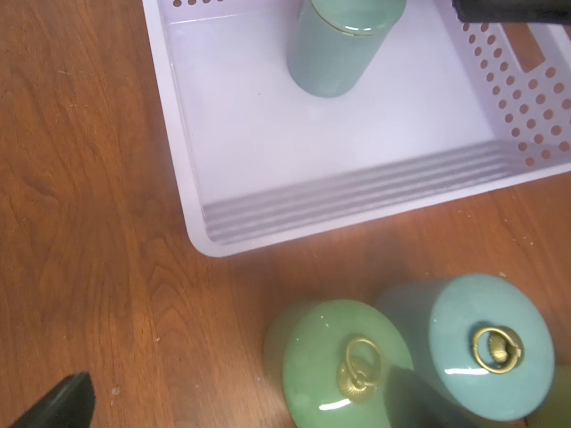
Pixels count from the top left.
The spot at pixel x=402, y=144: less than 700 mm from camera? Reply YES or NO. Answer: YES
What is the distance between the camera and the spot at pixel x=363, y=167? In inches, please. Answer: 12.6 in
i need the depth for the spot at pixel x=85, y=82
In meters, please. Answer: 0.280 m
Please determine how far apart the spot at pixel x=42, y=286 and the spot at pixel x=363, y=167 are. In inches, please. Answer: 11.8 in
